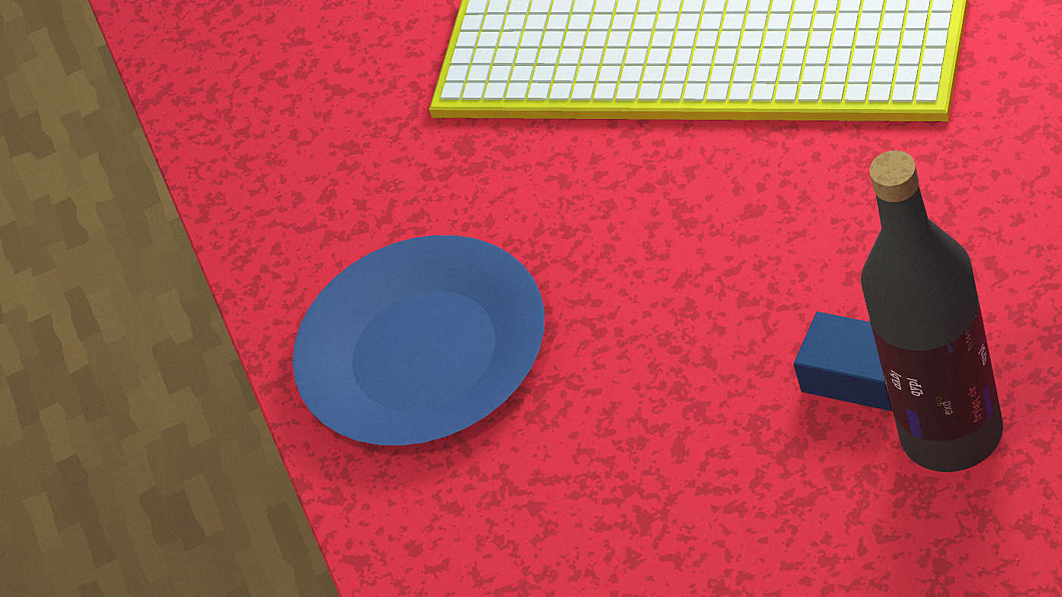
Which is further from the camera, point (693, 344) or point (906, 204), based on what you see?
point (693, 344)

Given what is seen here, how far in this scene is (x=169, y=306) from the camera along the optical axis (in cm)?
362.9

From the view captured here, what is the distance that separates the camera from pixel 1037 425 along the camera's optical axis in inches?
84.66

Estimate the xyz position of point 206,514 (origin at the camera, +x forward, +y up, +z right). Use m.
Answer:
(3.420, -0.250, -0.374)

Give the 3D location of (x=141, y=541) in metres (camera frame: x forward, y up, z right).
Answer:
(3.419, -0.280, -0.449)

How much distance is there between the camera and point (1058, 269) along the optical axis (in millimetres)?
2231

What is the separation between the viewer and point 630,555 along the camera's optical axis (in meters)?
2.166

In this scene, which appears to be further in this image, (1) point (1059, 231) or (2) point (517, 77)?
(2) point (517, 77)

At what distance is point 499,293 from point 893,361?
0.394 meters

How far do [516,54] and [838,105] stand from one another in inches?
11.30

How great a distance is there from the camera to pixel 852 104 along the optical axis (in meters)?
2.360

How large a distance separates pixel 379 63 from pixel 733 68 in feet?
1.042

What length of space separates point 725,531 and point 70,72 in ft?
6.474

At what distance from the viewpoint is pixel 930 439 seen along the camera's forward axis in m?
2.114

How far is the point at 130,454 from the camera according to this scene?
3.502 meters

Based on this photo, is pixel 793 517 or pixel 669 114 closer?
pixel 793 517

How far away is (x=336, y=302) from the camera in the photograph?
236.0cm
